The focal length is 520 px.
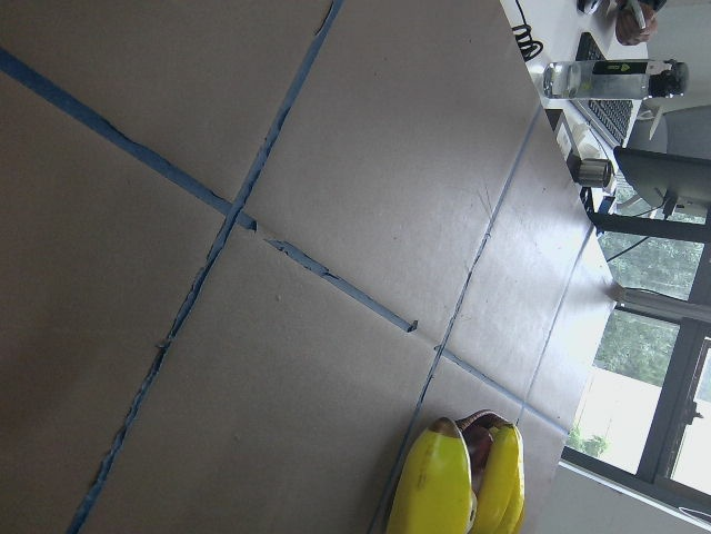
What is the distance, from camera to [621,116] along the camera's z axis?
1.348 m

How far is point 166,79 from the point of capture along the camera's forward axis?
33.3 cm

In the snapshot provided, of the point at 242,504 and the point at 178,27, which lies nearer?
the point at 178,27

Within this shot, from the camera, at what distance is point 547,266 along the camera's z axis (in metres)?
0.936

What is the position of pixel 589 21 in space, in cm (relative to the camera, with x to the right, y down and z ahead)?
(49.4, -52.6, 109.2)

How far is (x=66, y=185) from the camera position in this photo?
301mm

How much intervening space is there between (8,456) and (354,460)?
368 mm

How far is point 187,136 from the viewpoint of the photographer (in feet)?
1.157

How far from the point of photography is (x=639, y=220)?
1175 millimetres

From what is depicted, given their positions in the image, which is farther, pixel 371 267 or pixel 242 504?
pixel 371 267

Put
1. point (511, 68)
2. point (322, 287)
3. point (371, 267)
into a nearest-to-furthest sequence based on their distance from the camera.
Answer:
point (322, 287)
point (371, 267)
point (511, 68)

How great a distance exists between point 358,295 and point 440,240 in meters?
0.157

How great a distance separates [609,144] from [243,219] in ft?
3.941

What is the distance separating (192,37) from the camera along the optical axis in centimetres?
34.1

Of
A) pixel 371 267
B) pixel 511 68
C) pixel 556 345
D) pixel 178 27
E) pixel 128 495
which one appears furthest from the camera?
pixel 556 345

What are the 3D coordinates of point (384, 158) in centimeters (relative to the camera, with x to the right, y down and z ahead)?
(2.9, -11.2, 51.9)

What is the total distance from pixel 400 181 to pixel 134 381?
1.059 feet

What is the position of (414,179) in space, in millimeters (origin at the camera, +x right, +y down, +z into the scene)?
(65, -99, 567)

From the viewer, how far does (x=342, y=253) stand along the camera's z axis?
50.1 centimetres

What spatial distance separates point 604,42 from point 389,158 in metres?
0.943

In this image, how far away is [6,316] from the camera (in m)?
0.291

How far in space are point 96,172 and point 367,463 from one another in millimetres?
450

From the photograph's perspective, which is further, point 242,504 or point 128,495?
point 242,504
